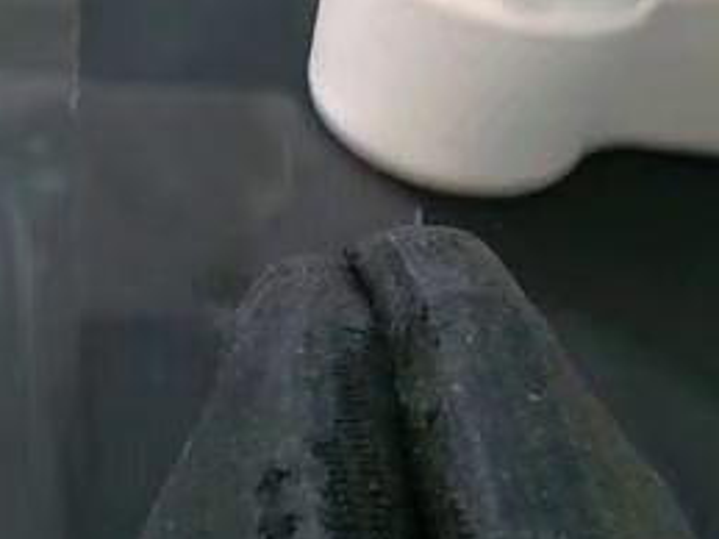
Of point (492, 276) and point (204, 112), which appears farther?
point (204, 112)

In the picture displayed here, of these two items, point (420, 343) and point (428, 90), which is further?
point (428, 90)

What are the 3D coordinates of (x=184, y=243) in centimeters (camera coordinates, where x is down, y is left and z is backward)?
(-0.5, 2.8, -17.5)

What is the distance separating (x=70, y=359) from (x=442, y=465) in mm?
99

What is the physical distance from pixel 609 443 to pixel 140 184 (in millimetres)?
128

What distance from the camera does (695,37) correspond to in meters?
0.189

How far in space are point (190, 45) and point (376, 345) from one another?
0.499 feet

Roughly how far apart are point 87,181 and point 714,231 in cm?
11.4

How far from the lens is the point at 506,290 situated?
0.082m

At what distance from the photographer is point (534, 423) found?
0.225ft

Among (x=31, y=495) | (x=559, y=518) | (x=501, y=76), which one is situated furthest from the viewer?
(x=501, y=76)

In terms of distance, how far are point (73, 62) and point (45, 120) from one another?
0.063 ft

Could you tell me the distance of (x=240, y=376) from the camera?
7.8cm

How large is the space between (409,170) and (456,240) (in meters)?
0.105

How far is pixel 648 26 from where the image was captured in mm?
183

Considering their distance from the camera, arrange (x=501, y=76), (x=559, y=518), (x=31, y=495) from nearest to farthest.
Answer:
(x=559, y=518)
(x=31, y=495)
(x=501, y=76)

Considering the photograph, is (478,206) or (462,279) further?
(478,206)

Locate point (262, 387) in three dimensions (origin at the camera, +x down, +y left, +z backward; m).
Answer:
(0.007, 0.006, -0.073)

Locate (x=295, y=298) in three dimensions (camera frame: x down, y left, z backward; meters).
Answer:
(0.002, 0.005, -0.083)

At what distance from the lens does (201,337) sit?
162 millimetres

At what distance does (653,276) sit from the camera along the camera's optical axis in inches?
7.72

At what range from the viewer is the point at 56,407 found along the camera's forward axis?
0.148m

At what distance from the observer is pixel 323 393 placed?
7.0 centimetres
